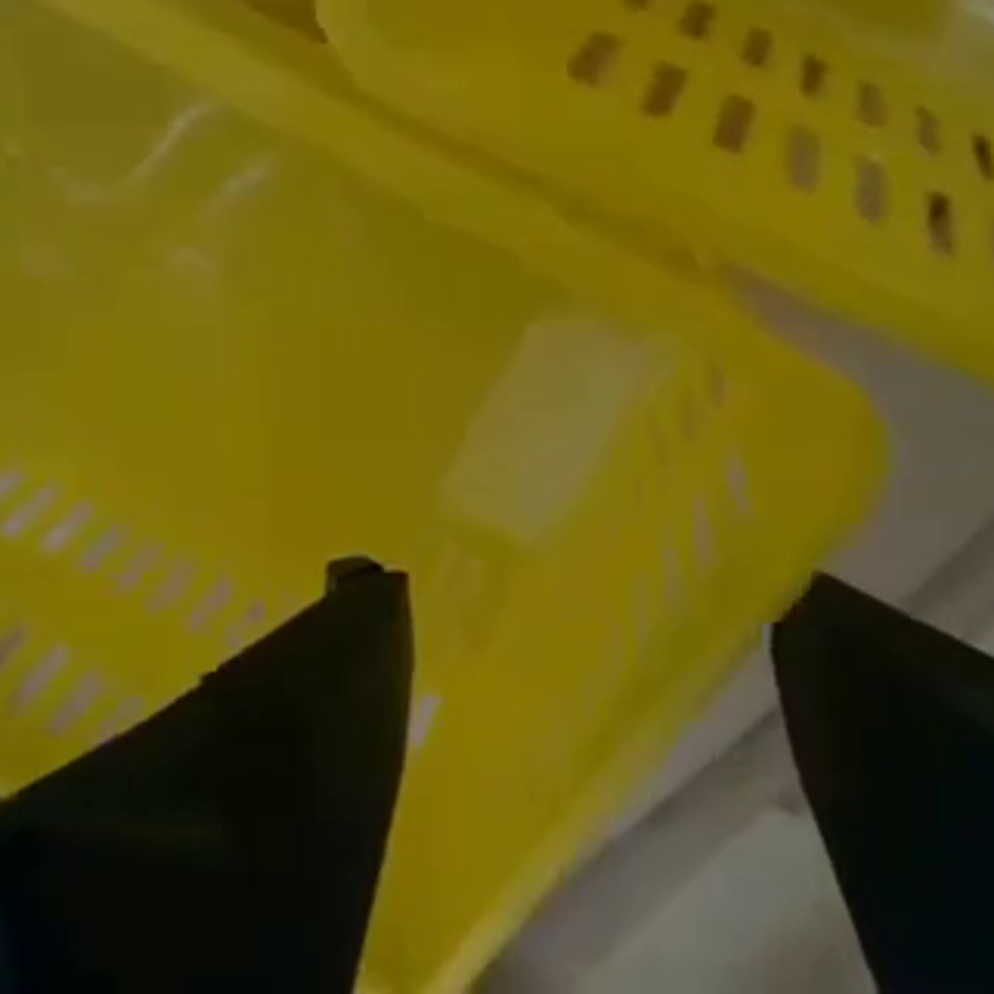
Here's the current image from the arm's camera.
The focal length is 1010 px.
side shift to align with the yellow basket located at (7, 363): Left by 97 millimetres.
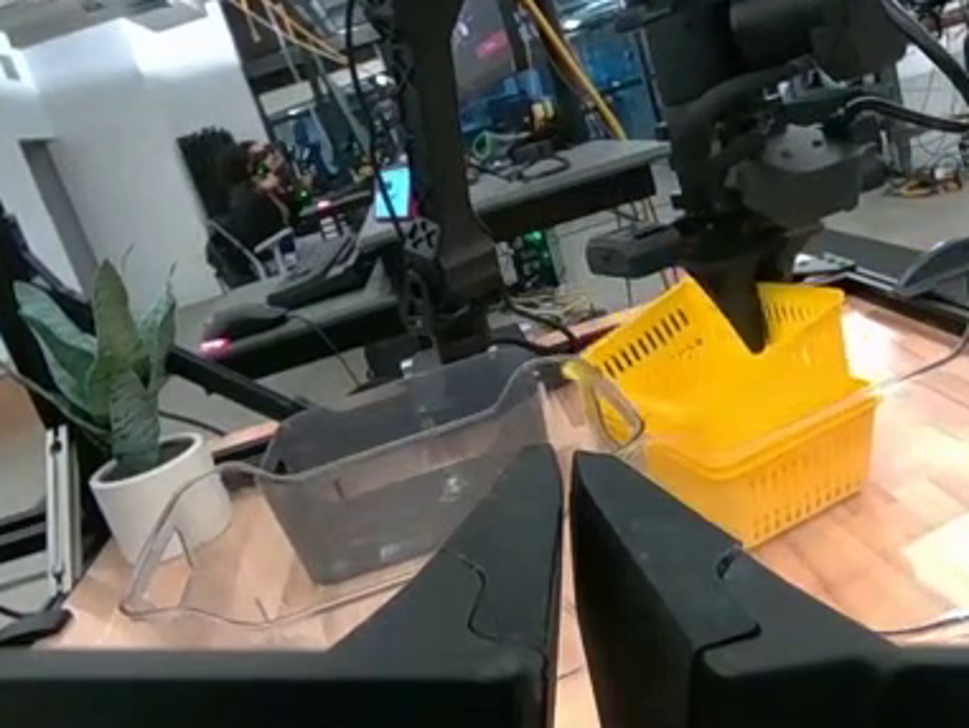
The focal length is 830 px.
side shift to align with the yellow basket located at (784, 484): Right by 143 millimetres.
